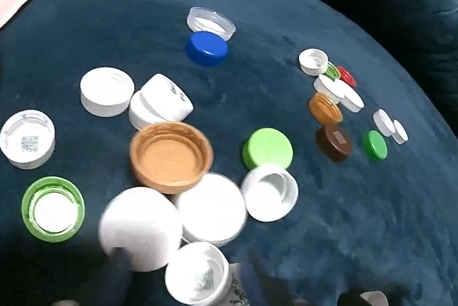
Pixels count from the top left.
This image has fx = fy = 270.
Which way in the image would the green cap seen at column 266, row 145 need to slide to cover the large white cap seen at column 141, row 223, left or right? left
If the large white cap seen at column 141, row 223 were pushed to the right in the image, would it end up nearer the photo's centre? yes
